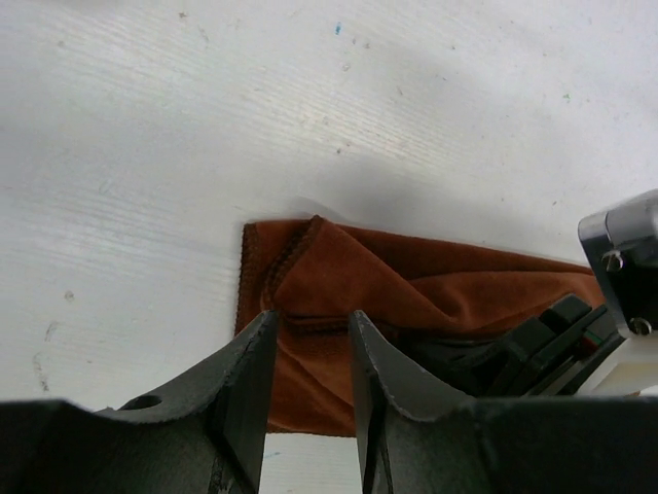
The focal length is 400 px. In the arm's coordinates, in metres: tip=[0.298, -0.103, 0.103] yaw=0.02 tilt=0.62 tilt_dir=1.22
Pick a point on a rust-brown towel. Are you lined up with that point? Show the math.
Rust-brown towel: at (316, 270)
Going straight down, the gripper lands at: (283, 259)
Error right in the image ≈ 0.017 m
Error up in the image ≈ -0.006 m
Image right, in the arm's axes = (cos(yaw), sin(yaw)) = (cos(0.02), sin(0.02)) = (1.000, 0.020)
Image up, in the arm's axes = (-sin(yaw), cos(yaw)) = (-0.020, 1.000)
Move = error right · image right + error up · image up = 0.017 · (1.000, 0.020) + (-0.006) · (-0.020, 1.000) = (0.017, -0.006) m
Goal = tip + move = (0.298, -0.103) + (0.017, -0.006) = (0.315, -0.109) m
Length of the move = √(0.017² + (-0.006)²) = 0.018 m
Lined up (within 0.02 m)? 0.018 < 0.02, so yes
